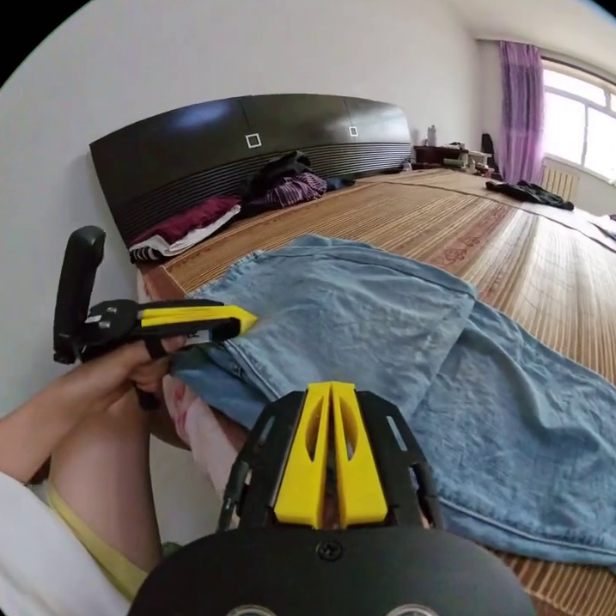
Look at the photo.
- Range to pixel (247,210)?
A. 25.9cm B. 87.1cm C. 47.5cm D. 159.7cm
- B.
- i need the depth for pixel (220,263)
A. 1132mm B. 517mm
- B.
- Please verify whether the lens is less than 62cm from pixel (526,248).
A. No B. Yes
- B.
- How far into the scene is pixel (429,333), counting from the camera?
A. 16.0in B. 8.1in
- B.
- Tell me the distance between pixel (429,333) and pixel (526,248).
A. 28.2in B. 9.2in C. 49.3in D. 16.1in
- D.
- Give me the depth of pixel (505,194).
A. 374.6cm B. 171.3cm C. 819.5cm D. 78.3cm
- D.
